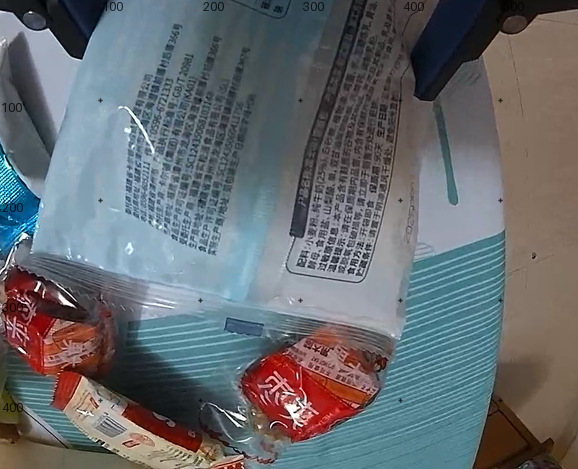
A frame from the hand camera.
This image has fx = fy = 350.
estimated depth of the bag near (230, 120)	7.5 cm
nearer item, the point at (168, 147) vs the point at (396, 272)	the point at (168, 147)
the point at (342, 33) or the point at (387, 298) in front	the point at (342, 33)
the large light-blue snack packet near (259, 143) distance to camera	7.7 cm
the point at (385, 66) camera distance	8.2 cm
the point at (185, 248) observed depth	7.9 cm
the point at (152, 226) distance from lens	7.7 cm
